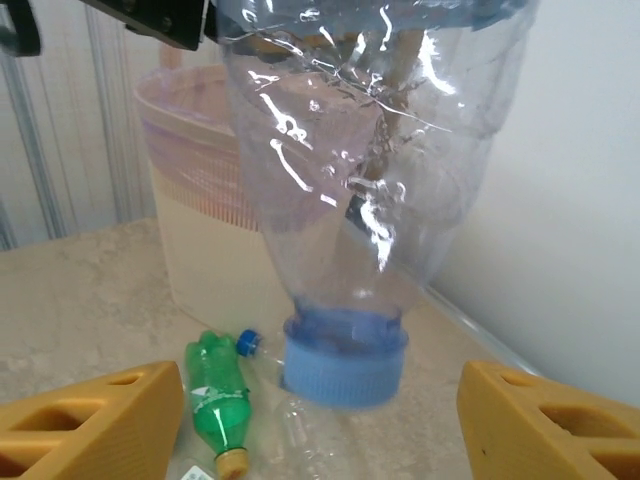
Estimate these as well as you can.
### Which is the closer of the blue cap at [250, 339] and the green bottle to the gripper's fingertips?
the green bottle

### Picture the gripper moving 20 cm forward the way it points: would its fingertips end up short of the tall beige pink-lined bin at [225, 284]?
yes

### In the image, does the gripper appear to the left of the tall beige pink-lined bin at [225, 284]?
no

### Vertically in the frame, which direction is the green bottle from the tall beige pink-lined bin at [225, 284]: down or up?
down

